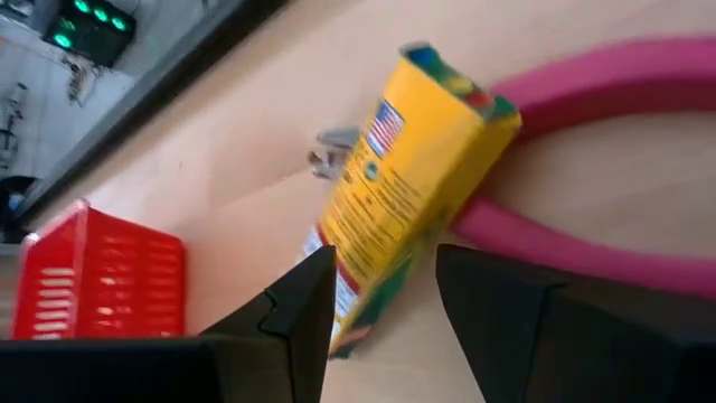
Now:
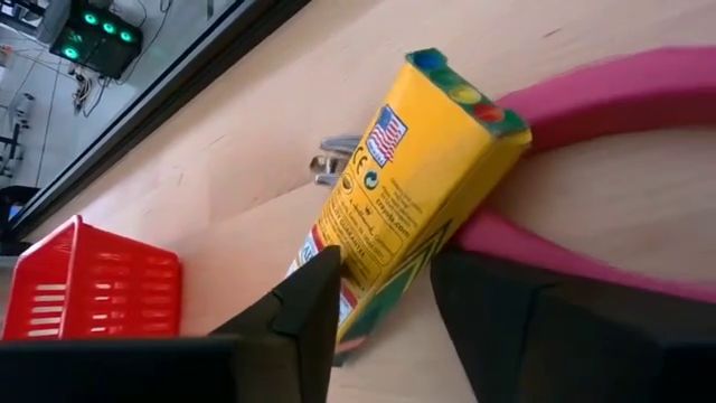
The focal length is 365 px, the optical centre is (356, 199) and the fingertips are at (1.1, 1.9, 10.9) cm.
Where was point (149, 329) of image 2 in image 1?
[155, 312]
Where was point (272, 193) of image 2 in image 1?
[270, 178]
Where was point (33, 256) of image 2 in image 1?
[40, 239]
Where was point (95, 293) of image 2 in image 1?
[102, 277]
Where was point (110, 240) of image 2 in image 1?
[115, 224]
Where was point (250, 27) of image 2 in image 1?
[246, 15]
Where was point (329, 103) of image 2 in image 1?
[325, 92]
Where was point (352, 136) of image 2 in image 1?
[350, 128]
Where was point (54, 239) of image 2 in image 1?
[60, 222]
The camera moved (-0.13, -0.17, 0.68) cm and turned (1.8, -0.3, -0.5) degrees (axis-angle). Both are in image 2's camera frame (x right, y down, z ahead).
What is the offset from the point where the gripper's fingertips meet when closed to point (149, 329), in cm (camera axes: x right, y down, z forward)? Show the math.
Same point in image 1: (155, 312)
Lens distortion: small
Corrected for the turn = (155, 312) rotated by (-1.8, 0.3, 0.5) degrees = (154, 323)
Parallax in y = 323 - 329 = -6 px, too small to triangulate
Depth ≈ 19.0 cm
Right of the camera = (x - centre x) × depth / focal length = (149 - 356) × 19.0 / 365 = -10.8 cm
Down from the camera = (y - centre y) × depth / focal length = (329 - 199) × 19.0 / 365 = 6.8 cm
Offset = (right, down, depth) - fingertips = (-10.8, 6.8, 19.0) - (1.1, 1.9, 10.9) = (-11.9, 4.9, 8.1) cm
Would the fingertips close on that exact spot? no
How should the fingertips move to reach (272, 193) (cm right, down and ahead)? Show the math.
Same point in image 1: (270, 178)
Lens distortion: small
Corrected for the turn = (270, 178) rotated by (-1.8, 0.3, 0.5) degrees = (272, 189)
Parallax in y = 189 - 193 = -4 px, too small to triangulate
Depth ≈ 17.7 cm
Right of the camera = (x - centre x) × depth / focal length = (272 - 356) × 17.7 / 365 = -4.1 cm
Down from the camera = (y - centre y) × depth / focal length = (193 - 199) × 17.7 / 365 = -0.3 cm
Offset = (right, down, depth) - fingertips = (-4.1, -0.3, 17.7) - (1.1, 1.9, 10.9) = (-5.2, -2.2, 6.8) cm
Would the fingertips close on that exact spot? no
